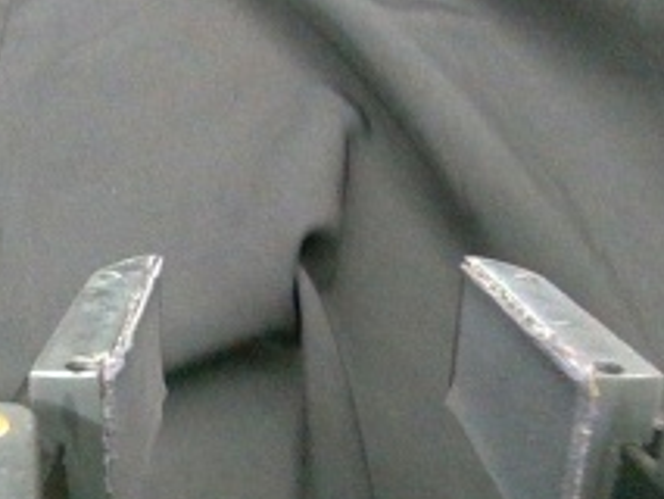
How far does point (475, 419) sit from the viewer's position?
99 millimetres

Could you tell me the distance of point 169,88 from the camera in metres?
0.212

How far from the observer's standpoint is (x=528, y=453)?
8.6 cm

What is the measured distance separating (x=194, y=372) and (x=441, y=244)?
74mm

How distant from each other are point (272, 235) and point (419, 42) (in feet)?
0.290

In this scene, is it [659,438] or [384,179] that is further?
[384,179]

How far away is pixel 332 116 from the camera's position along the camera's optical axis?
204 millimetres

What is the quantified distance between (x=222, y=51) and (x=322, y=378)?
11.9 cm

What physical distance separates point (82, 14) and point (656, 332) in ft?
0.660

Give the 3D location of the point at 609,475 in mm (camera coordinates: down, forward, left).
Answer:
(24, 76, -29)

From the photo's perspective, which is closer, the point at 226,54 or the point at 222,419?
the point at 222,419

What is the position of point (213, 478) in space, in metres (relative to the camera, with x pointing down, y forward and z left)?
(0.051, 0.146, 0.026)

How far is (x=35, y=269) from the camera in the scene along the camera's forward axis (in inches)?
6.94

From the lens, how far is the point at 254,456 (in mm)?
151

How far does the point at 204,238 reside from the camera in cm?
18.0

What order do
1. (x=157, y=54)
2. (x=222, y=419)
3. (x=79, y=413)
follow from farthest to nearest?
(x=157, y=54), (x=222, y=419), (x=79, y=413)

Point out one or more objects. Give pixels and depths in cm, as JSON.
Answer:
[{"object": "trouser cloth", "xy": [216, 92], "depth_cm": 21.2}]

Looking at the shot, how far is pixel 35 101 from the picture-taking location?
207 mm
